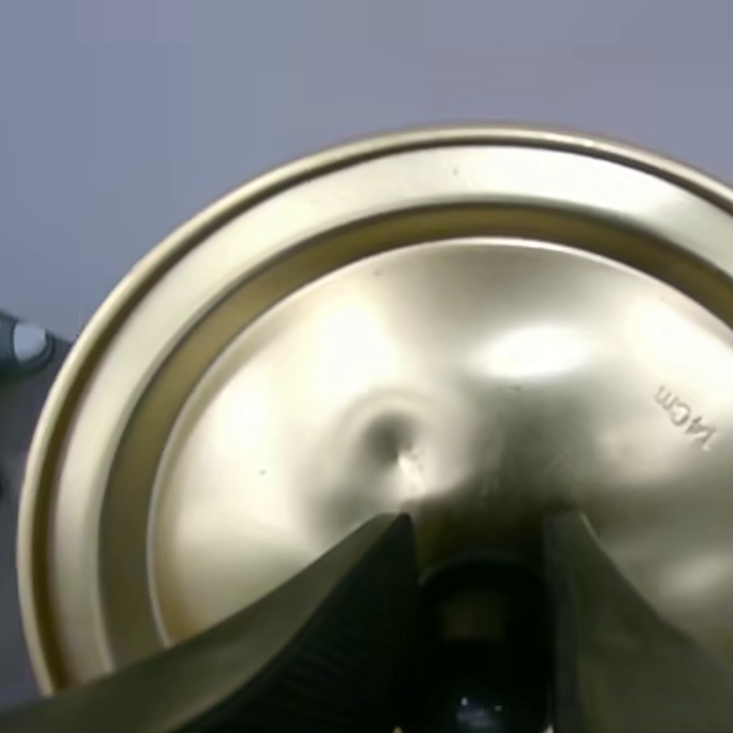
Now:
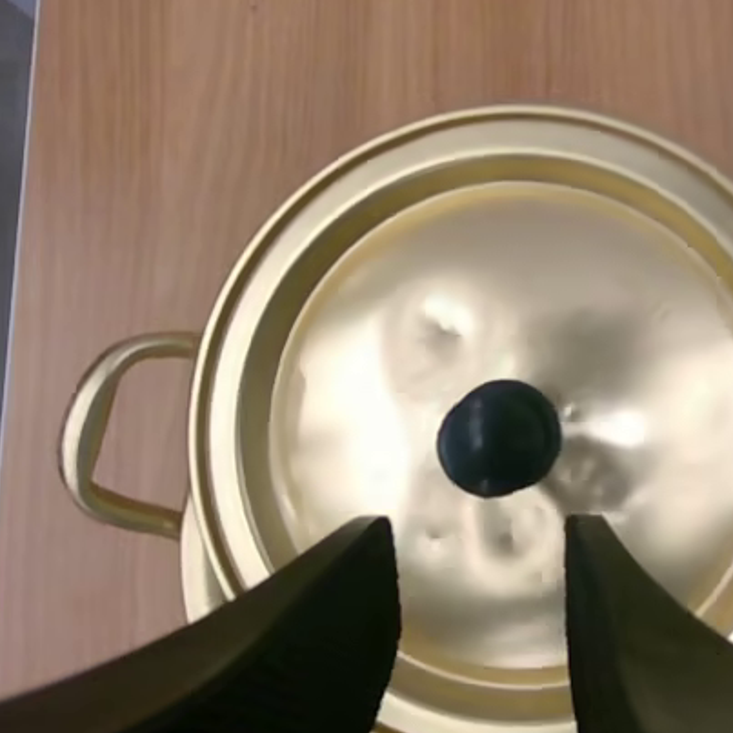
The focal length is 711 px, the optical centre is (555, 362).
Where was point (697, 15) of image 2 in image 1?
hidden
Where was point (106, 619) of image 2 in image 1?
out of view
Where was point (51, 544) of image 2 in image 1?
out of view
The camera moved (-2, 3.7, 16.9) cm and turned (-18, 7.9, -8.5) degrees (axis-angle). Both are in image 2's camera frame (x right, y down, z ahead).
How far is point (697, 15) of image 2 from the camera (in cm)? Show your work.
In image 1: hidden, so can't triangulate
Depth ≈ 27.4 cm
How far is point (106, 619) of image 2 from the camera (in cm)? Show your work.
In image 1: out of view, so can't triangulate
Depth ≈ 26.0 cm
